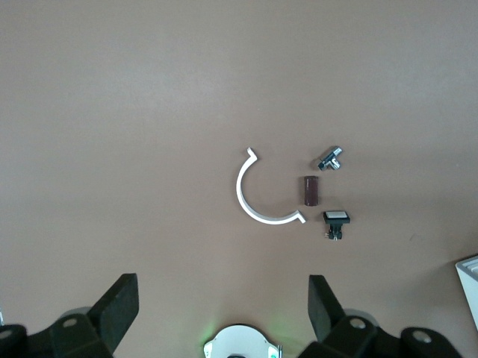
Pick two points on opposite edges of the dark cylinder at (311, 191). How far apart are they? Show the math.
True size ≈ 6.4 cm
Edges: (311, 176), (311, 206)
Apparent size = 206 − 176 = 30 px
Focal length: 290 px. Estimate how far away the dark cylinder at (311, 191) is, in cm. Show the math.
Distance = focal length × true size / apparent size = 290 × 6.4 / 30 = 61.9 cm
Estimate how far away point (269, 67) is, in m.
0.581
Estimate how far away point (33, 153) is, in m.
0.664
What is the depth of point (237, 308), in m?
0.716
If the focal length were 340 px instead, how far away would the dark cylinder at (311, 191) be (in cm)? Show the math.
Distance = focal length × true size / apparent size = 340 × 6.4 / 30 = 72.5 cm
